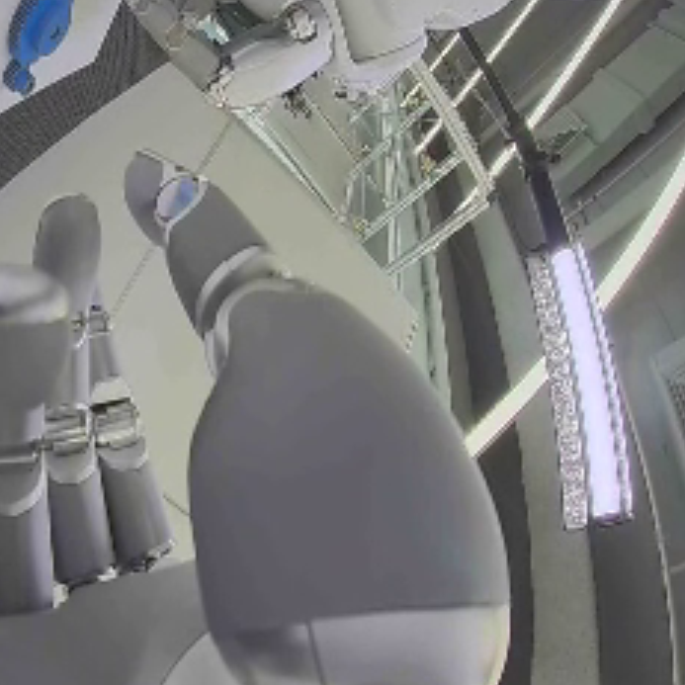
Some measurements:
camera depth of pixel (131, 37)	41.4 cm
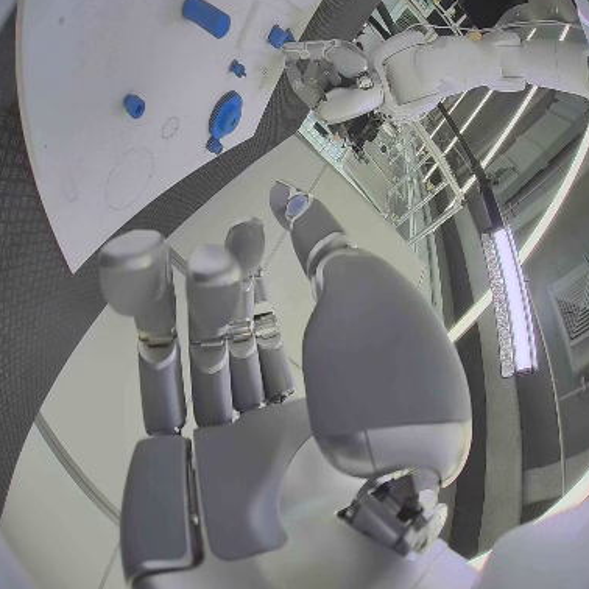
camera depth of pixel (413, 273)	128.7 cm
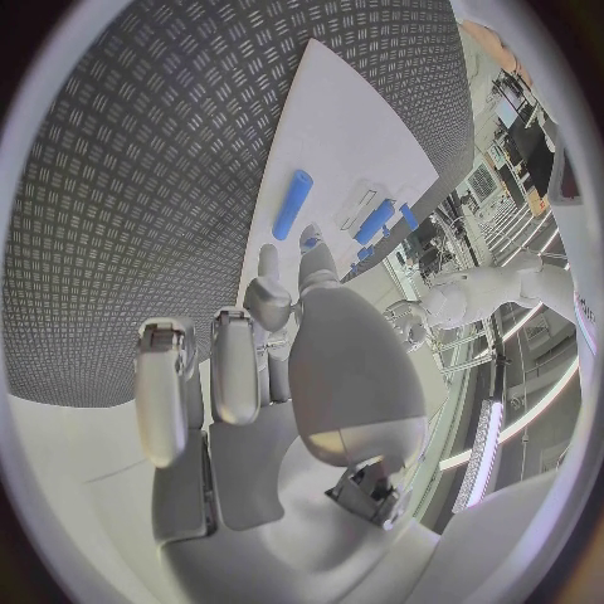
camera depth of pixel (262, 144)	8.5 cm
